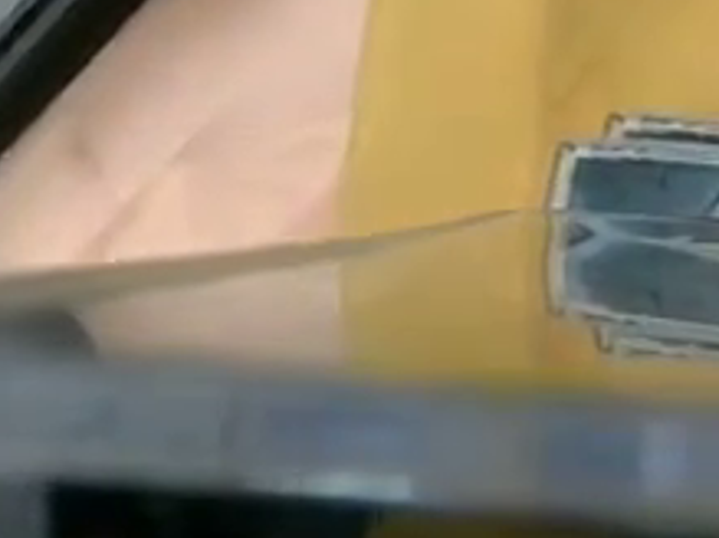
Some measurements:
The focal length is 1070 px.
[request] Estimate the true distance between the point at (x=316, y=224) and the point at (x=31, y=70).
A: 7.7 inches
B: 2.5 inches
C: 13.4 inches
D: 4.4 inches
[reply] D
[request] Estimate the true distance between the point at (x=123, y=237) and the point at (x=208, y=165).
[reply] 1.3 inches.
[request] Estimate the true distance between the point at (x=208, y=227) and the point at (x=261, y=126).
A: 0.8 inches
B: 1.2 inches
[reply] B
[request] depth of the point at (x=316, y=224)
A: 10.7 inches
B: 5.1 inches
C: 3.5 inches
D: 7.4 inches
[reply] A
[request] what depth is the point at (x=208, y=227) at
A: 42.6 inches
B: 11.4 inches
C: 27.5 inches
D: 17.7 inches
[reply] B
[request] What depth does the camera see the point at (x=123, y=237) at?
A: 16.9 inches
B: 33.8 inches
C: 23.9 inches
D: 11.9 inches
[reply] D
